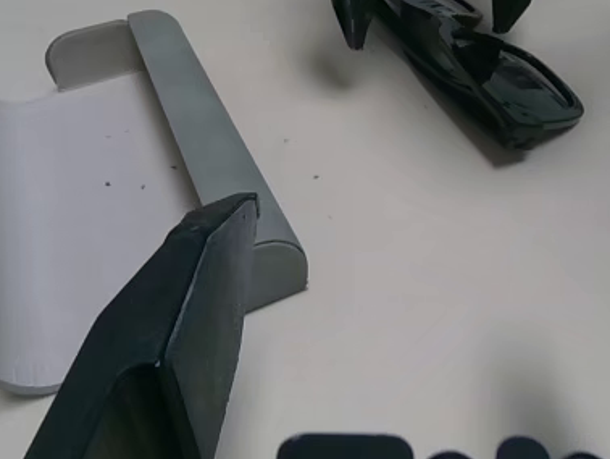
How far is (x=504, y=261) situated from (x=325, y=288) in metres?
0.054

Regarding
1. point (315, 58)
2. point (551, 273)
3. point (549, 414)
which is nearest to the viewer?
point (549, 414)

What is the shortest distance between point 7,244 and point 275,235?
9.5 centimetres

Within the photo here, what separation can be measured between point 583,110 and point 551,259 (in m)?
0.077

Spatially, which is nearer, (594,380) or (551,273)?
(594,380)

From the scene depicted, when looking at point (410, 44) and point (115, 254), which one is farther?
point (410, 44)

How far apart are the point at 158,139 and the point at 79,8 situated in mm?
135

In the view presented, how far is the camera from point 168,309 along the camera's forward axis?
89 millimetres

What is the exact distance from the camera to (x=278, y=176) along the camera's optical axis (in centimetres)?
22.6

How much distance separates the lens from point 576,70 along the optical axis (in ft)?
0.809

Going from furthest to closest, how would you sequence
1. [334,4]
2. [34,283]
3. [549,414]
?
1. [334,4]
2. [34,283]
3. [549,414]

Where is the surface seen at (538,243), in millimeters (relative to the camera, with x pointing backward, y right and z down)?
(-188, 71, 4)

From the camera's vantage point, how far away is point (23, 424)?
0.174 meters

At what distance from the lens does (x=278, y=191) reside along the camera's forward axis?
0.221 m

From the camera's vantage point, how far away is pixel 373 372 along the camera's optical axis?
0.168m

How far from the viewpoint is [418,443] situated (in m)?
0.152

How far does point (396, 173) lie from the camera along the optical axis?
8.63 inches

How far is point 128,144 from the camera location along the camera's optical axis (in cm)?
25.2

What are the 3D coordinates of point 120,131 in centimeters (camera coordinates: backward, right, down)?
(-25.8, -7.2, -3.9)

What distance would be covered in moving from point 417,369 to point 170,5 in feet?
0.805

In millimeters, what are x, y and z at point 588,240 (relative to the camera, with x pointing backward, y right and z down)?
(-186, 87, 3)

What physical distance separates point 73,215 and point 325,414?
0.387 feet

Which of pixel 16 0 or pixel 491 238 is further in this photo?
pixel 16 0
